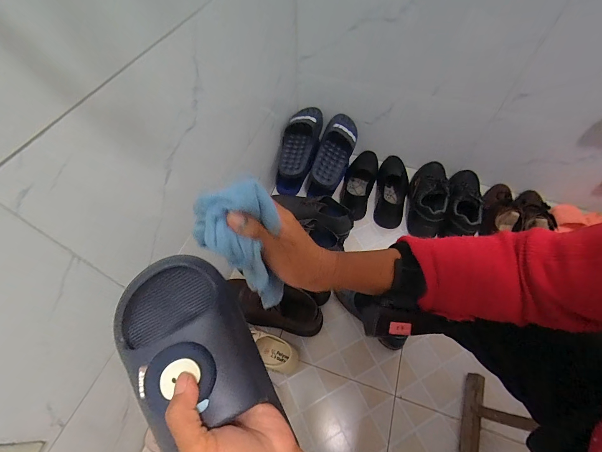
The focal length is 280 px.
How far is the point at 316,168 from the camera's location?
890 millimetres

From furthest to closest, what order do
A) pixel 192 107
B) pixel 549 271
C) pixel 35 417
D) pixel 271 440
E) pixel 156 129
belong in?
pixel 35 417 > pixel 192 107 > pixel 156 129 > pixel 549 271 > pixel 271 440

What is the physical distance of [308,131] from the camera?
928mm

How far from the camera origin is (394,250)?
299 mm

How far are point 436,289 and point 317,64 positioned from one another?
2.905 ft

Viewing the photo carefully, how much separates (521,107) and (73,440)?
1.325 metres

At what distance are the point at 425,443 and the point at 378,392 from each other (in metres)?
0.134

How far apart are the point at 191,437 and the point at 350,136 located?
86.1 centimetres

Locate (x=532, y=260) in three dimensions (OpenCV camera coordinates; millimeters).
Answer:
(218, 32, 263)

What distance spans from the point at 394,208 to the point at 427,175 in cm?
17.4

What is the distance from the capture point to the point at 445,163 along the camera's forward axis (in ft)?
3.385

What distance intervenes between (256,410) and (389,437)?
1.836 feet

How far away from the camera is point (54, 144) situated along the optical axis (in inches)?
14.11

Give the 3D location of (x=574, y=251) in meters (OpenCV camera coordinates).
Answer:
(0.238, 0.022, 0.242)

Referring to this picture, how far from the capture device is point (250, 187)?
0.747ft

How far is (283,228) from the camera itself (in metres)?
0.252

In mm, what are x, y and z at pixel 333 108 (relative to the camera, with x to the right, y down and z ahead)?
(120, -436, 1048)

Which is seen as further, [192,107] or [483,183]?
[483,183]

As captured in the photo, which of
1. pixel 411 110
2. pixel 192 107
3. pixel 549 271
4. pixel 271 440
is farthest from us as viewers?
pixel 411 110

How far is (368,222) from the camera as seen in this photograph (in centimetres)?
93.1

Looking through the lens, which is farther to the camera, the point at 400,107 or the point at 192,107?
the point at 400,107

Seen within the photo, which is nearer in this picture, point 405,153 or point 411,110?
point 411,110

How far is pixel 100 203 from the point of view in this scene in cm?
41.5
